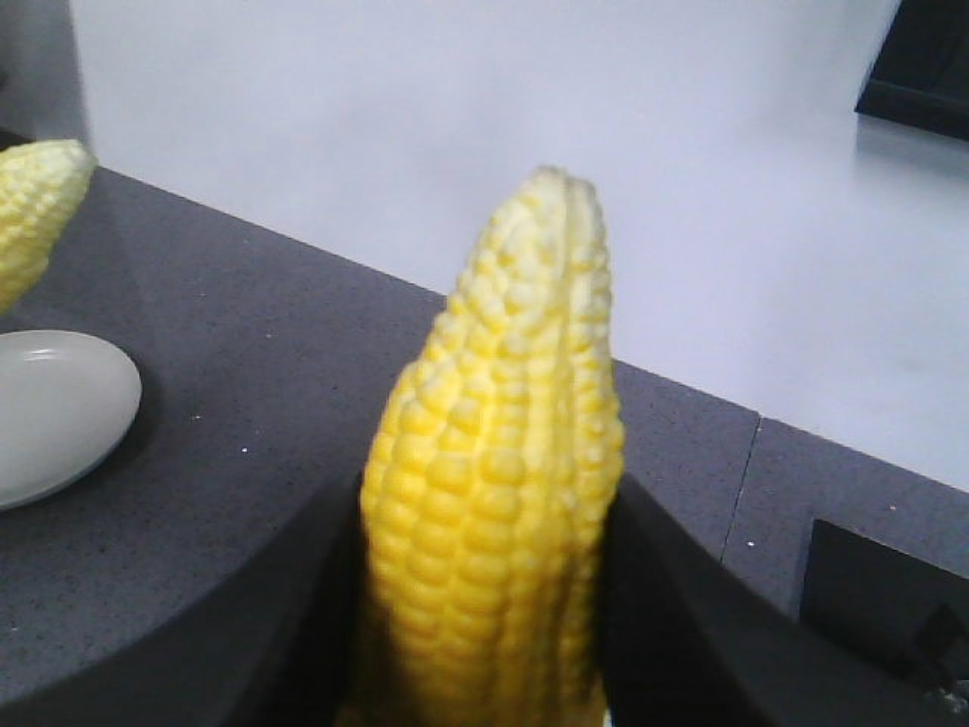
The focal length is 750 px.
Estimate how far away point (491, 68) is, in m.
0.657
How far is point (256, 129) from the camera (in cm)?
81.4
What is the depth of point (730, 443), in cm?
68.6
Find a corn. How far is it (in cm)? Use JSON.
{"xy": [492, 473], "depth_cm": 9.1}
